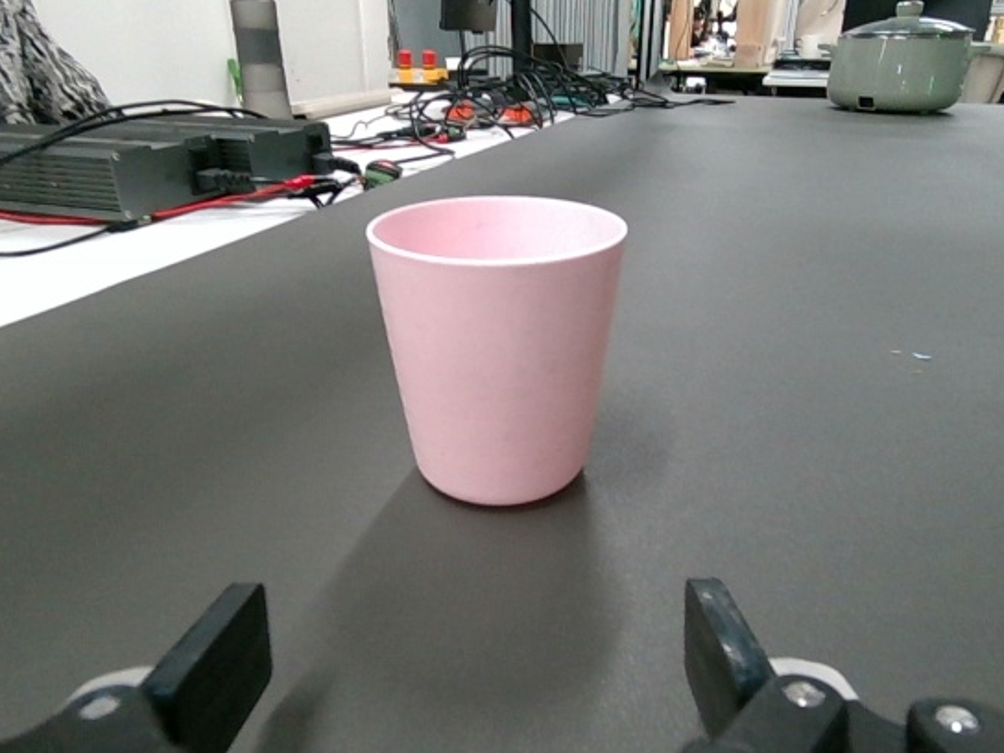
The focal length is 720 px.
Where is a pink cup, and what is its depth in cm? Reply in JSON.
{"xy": [497, 286], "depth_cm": 18.1}
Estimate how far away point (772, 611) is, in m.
0.181
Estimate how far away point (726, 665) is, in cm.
12.2
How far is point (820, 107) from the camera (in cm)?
145.7
